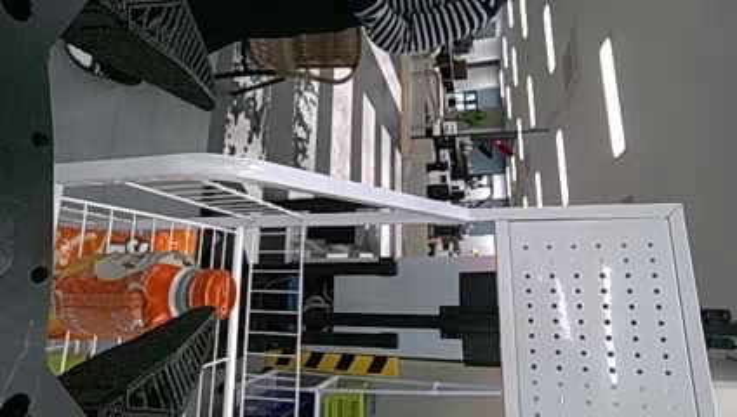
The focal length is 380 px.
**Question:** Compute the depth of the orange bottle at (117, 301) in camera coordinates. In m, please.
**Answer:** 0.26 m

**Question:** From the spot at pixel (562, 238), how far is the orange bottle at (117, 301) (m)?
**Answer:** 0.42 m

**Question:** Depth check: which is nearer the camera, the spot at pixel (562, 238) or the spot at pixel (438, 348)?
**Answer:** the spot at pixel (562, 238)

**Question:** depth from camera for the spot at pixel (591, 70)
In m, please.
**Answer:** 4.22 m

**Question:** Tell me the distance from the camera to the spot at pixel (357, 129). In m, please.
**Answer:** 4.27 m

